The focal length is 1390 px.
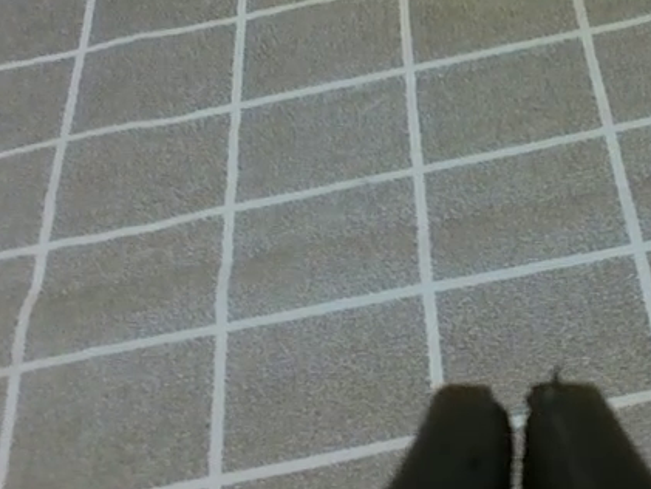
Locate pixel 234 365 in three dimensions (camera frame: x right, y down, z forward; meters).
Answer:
(-0.020, 0.027, 0.316)

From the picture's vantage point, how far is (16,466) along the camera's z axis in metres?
0.31

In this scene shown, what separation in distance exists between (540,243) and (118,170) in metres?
0.12

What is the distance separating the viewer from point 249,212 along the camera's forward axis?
34.7 cm

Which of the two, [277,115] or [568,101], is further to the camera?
[277,115]

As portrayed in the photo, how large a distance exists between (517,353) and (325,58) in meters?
0.12

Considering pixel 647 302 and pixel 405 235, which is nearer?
pixel 647 302

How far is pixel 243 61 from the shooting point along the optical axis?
1.276 feet

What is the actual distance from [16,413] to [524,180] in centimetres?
12.6

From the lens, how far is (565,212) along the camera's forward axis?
1.044 ft

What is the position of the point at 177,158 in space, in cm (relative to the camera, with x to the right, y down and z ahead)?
(-3.8, -2.2, 36.8)

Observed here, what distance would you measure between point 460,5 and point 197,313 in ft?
0.38

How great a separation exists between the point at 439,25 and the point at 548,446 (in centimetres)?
28.4

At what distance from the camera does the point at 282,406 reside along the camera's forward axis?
30.4 centimetres

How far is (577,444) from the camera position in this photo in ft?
0.33

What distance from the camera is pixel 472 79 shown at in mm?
357

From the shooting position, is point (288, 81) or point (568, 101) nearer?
point (568, 101)

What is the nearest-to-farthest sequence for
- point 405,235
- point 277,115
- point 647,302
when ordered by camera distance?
point 647,302, point 405,235, point 277,115

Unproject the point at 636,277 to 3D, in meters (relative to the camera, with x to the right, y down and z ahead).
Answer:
(0.067, 0.007, 0.299)

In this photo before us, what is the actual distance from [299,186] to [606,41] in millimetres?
88

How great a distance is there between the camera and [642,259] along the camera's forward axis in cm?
30.3

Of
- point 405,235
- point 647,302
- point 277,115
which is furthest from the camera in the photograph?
point 277,115

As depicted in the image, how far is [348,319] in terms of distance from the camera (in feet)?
1.03
